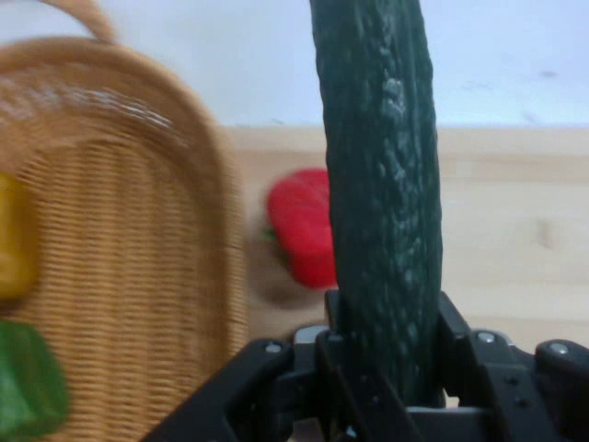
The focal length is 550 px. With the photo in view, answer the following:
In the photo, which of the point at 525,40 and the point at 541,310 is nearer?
the point at 541,310

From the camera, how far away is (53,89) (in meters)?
0.411

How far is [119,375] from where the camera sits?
38.3 centimetres

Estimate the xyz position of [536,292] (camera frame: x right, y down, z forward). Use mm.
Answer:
(165, 49, 384)

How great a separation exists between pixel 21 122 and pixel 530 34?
395mm

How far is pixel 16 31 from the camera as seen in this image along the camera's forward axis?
1.571 ft

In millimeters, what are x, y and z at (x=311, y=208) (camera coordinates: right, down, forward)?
(10, -7, 348)

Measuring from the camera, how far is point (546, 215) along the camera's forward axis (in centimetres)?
39.8

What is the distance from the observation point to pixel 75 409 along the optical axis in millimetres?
375

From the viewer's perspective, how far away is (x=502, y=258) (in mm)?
392

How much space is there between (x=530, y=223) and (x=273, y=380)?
1.056ft

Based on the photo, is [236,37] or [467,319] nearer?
[467,319]

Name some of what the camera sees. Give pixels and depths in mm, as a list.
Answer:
- basket (139,276): 401 mm

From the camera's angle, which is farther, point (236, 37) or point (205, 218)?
point (236, 37)

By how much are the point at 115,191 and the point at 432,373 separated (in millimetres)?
329

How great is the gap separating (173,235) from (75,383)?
0.119 meters

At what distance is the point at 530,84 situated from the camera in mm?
425

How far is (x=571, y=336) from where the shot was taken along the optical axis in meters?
0.375
